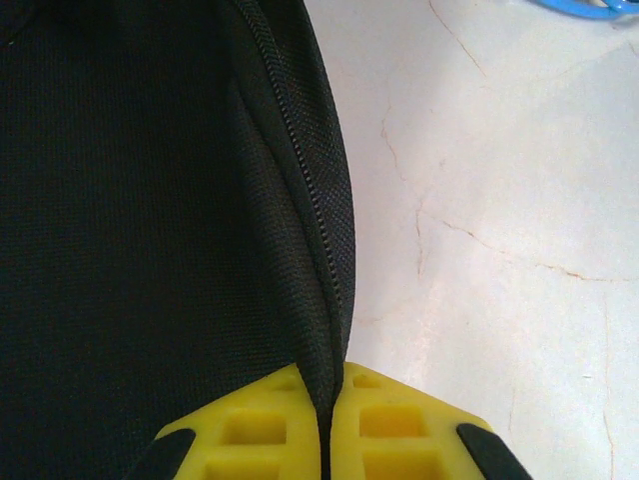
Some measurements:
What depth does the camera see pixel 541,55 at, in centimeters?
Approximately 29.8cm.
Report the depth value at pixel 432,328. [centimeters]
Its depth is about 20.1cm.
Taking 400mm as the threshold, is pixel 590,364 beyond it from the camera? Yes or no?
no
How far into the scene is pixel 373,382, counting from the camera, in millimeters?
Roughly 81mm from the viewpoint.
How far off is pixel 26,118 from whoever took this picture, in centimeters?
Depth: 15.8cm.
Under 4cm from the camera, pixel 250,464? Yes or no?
no
